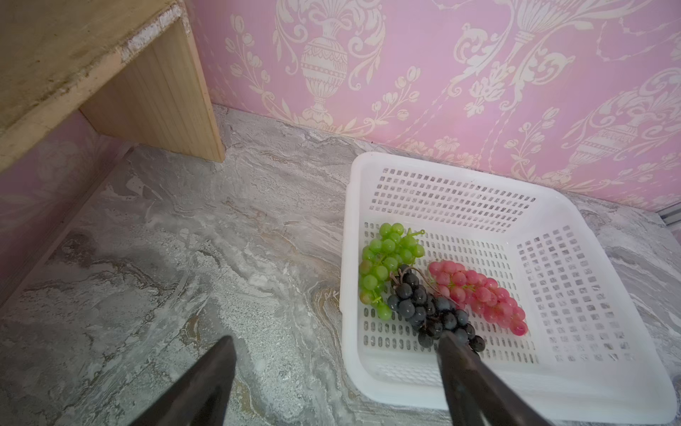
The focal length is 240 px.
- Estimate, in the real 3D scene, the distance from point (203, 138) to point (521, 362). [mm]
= 552
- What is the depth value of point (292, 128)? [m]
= 0.481
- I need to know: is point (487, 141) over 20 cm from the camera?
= Yes.
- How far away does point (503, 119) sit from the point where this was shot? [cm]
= 45.0
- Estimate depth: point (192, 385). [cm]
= 6.9
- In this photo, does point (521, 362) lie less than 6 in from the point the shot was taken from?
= No.
